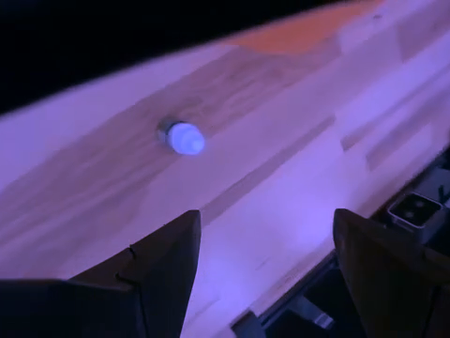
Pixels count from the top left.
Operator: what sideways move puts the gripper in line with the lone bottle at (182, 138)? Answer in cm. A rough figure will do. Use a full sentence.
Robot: The left-right offset of the lone bottle at (182, 138) with respect to the end effector is 4 cm to the left.
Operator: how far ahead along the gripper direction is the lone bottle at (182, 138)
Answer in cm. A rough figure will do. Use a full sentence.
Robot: Ignoring sideways offset, the lone bottle at (182, 138) is ahead of the fingertips along the gripper's pointing direction by 7 cm.
